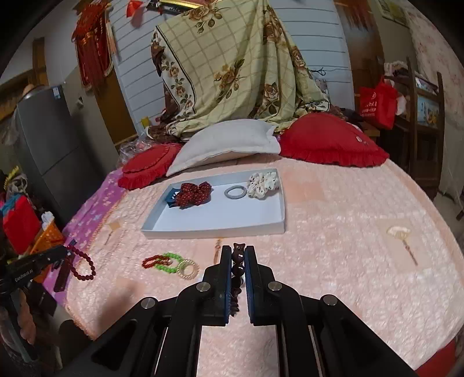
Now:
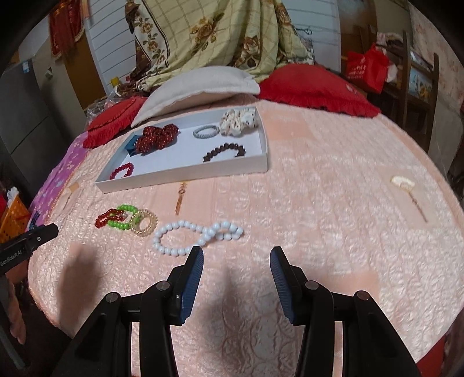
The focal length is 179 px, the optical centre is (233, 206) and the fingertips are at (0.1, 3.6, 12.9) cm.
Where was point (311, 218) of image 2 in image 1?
[314, 270]
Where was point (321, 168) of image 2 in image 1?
[327, 228]
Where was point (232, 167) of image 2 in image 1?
[257, 229]
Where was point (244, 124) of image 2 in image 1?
[267, 189]
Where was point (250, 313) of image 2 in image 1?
[264, 336]
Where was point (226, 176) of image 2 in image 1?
[253, 236]
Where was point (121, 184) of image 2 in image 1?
[165, 235]
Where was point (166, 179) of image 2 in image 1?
[205, 235]
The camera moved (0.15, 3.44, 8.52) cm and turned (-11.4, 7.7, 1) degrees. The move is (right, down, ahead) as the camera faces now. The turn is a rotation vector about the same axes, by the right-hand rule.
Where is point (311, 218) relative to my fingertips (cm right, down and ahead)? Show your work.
Match in image 1: (314, 270)
Lens distortion: too large to triangulate
Depth: about 20.1 cm
Right of the camera: about 9.3 cm
Down from the camera: about 1.5 cm
Offset = (right, down, depth) - fingertips = (9.3, 1.5, 20.1) - (0.1, 3.6, 12.9) = (9.2, -2.1, 7.2) cm
Between the fingers? no
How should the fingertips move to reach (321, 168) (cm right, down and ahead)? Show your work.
Match in image 1: (327, 228)
Lens distortion: too large to triangulate
Depth: about 25.1 cm
Right of the camera: about 13.7 cm
Down from the camera: about -5.9 cm
Offset = (right, down, depth) - fingertips = (13.7, -5.9, 25.1) - (0.1, 3.6, 12.9) = (13.6, -9.5, 12.2) cm
Between the fingers? no
